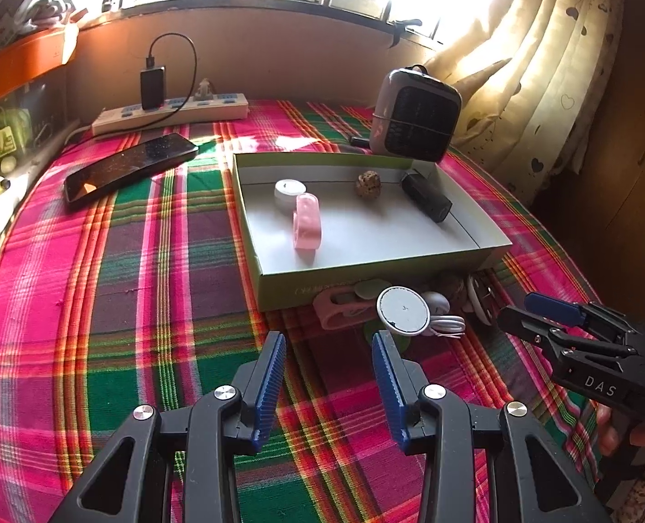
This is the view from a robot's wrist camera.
A string stretched from the green-sided box tray seen at (376, 278) to the black bar seen at (426, 196) would measure 14.9cm.
Comparing the phone seen at (129, 169) with the grey heater seen at (414, 121), the object at greater depth is the grey heater.
The brown nut seen at (369, 184) appears at a camera distance of 26.1cm.
The green-sided box tray seen at (376, 278) appears at a camera distance of 17.9cm.
In this image, the depth of the black bar seen at (426, 196) is roughly 28.0cm.
